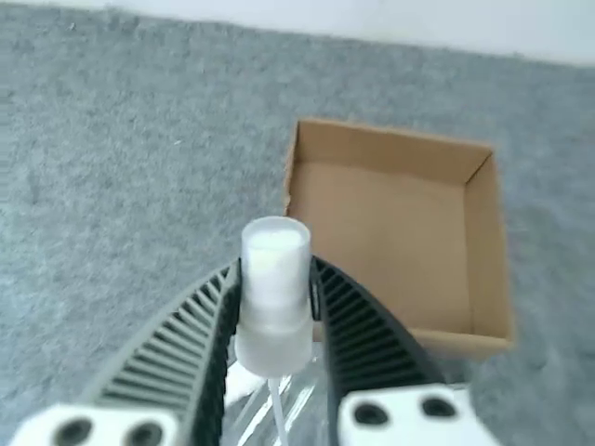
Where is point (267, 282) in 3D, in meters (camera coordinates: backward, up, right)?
(-0.123, -0.017, -0.009)

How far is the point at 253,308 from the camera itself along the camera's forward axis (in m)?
0.13

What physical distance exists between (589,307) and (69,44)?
559 millimetres

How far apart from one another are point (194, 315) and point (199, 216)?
25.7cm

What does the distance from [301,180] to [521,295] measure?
0.20 m

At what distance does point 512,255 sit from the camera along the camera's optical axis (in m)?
0.36

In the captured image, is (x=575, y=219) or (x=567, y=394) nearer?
(x=567, y=394)

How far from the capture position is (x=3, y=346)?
29.7 centimetres

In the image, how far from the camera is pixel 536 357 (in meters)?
0.31

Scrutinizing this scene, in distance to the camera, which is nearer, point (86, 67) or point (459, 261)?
point (459, 261)

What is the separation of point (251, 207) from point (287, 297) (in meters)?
0.24

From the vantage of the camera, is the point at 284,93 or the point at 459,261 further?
the point at 284,93

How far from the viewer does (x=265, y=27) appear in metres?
0.47

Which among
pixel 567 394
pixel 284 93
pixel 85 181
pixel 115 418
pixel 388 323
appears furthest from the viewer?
pixel 284 93

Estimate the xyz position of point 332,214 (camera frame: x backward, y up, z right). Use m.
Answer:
(-0.360, 0.010, 0.031)

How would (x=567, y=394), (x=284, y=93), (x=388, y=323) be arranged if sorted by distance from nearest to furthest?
(x=388, y=323), (x=567, y=394), (x=284, y=93)

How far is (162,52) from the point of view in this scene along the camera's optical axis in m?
0.45

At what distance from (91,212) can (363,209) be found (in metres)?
0.23

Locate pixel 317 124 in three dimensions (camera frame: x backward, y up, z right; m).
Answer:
(-0.338, 0.081, 0.017)

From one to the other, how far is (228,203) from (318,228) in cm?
8.2

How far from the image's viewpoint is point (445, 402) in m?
0.08

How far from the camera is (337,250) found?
345mm

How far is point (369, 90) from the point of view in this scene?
44.0 cm
